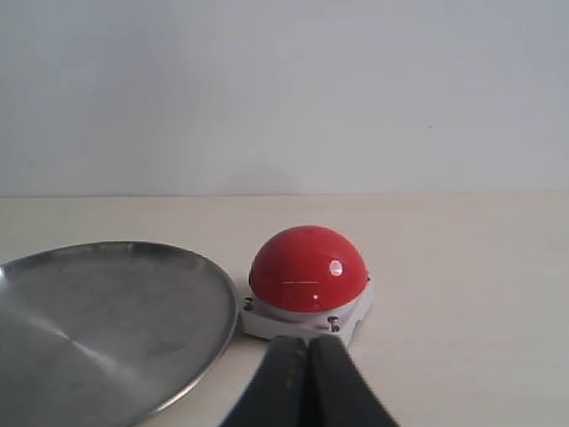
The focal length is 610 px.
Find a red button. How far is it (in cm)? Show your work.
Pixel: (307, 270)
Opposite edges: (251, 268), (366, 268)
Size in pixels = 366 - 251 = 115 px
Actual size: about 8.9 cm
Depth = focal length * actual size / size in pixels = 610 * 8.9 / 115 = 47.2 cm
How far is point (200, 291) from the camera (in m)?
0.530
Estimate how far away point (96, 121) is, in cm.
70.5
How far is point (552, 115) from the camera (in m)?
0.662
